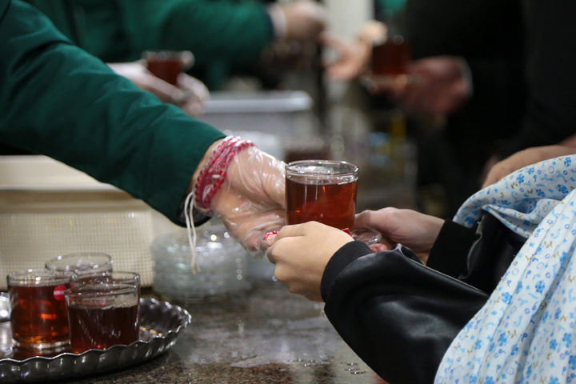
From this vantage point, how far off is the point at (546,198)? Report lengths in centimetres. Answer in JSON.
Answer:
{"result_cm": 78.0}
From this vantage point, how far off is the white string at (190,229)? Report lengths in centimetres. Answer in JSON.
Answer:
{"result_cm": 96.9}
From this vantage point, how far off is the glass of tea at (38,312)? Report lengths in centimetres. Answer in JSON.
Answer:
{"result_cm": 88.3}
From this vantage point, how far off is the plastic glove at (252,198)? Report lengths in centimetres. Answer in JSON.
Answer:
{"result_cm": 92.4}
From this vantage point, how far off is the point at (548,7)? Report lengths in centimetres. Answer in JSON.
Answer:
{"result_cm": 111.9}
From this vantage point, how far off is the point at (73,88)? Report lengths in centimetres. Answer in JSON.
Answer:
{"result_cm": 93.4}
